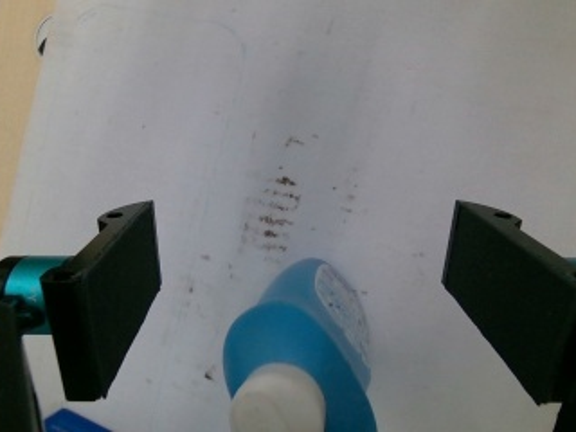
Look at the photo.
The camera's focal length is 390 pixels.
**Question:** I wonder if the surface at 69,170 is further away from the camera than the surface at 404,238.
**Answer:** yes

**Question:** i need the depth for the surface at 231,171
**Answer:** around 33.3 centimetres

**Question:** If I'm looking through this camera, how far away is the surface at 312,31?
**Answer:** around 32.1 centimetres

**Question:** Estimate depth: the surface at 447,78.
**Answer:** around 30.2 centimetres

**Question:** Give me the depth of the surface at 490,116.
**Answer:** around 29.6 centimetres

